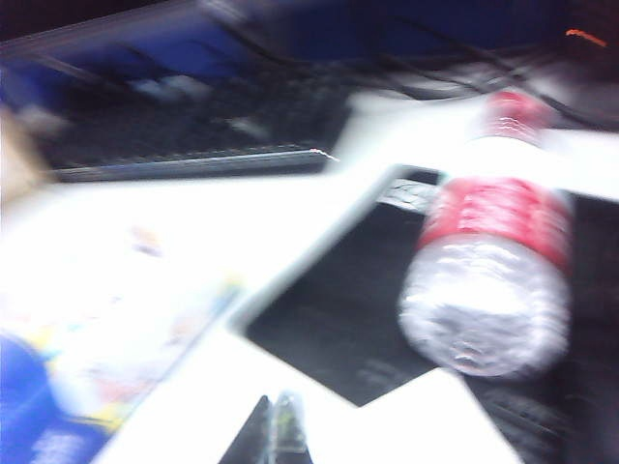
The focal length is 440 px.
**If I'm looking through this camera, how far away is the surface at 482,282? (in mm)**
around 183 mm

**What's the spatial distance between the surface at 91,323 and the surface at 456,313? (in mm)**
around 171 mm

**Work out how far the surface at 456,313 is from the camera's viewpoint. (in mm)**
around 184 mm

